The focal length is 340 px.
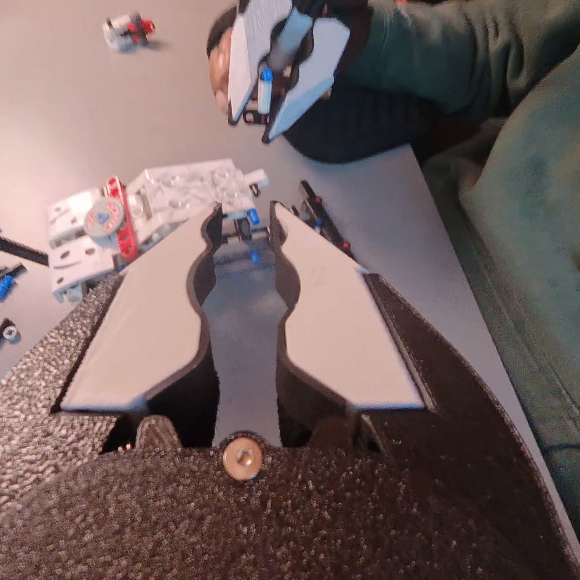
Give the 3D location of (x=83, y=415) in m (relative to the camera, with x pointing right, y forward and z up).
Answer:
(-0.038, 0.062, -0.022)

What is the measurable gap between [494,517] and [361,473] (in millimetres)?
20

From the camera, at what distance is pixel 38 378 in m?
0.066

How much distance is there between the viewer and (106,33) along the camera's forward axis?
13.40 inches

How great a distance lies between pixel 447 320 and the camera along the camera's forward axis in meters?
0.271

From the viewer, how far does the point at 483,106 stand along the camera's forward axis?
386 mm

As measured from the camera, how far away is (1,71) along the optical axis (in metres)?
0.311

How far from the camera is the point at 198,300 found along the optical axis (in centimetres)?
9.7

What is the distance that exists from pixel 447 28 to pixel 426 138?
0.353ft

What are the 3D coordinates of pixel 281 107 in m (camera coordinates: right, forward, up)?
(-0.006, 0.188, 0.109)

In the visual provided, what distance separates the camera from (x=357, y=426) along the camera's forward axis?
0.069m

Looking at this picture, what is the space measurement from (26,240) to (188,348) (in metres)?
0.248

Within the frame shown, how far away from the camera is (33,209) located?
0.816 feet

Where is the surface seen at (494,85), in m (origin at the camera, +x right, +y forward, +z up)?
(0.216, 0.363, 0.223)

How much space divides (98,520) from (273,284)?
0.703 ft

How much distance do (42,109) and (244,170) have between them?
0.221 meters

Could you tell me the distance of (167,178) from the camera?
17.6 centimetres
